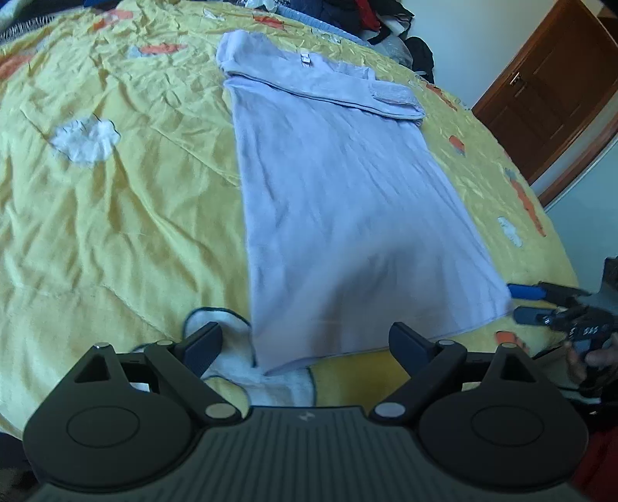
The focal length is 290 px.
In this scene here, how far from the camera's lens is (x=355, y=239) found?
22.5 centimetres

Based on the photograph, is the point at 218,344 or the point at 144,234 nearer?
the point at 218,344

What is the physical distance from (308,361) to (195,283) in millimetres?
79

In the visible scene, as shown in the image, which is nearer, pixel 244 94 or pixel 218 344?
pixel 218 344

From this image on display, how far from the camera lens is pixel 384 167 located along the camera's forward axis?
1.022 ft

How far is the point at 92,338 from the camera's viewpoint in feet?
0.38

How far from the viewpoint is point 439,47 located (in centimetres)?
162.3

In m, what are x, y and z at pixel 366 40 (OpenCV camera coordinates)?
(0.392, -1.393, 1.454)

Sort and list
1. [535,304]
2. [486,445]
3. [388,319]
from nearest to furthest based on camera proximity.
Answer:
[486,445], [388,319], [535,304]

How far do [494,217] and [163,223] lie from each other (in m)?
0.47

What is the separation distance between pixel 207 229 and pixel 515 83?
8.468 feet

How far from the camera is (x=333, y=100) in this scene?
1.154ft

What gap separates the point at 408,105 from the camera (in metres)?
0.41

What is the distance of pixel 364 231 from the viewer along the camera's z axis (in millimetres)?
235

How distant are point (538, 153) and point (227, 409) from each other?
9.334 feet

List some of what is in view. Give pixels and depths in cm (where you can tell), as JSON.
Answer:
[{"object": "brown door", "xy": [541, 85]}, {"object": "lavender shirt", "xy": [340, 201], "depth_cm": 24.5}, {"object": "yellow bed cover", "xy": [115, 216], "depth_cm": 15.4}]

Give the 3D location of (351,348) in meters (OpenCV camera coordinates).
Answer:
(0.028, 0.057, 0.172)

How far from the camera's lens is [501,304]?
275 mm
